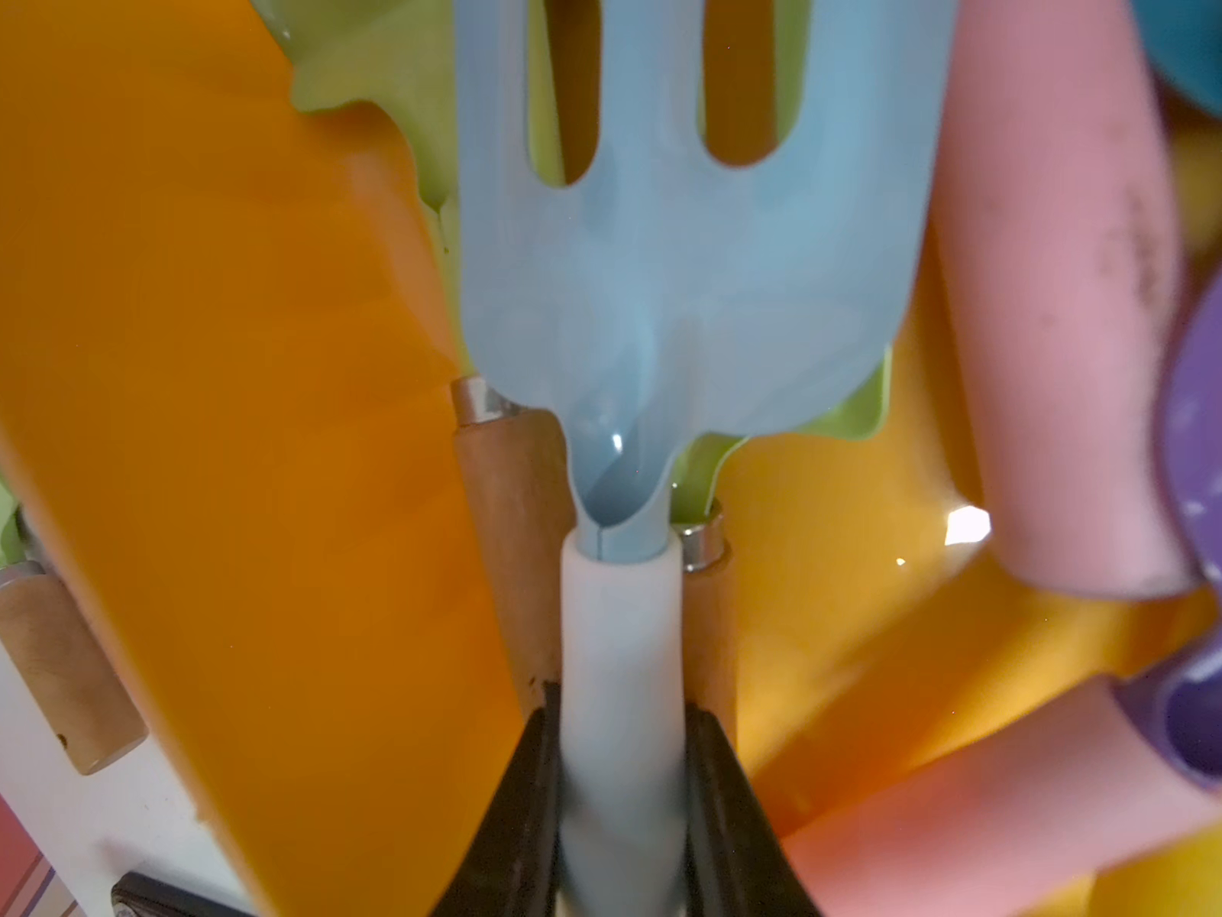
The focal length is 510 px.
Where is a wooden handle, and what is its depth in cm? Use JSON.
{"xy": [56, 654], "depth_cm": 20.6}
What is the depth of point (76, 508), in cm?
6.9
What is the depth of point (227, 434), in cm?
8.7
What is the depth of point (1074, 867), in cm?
8.0
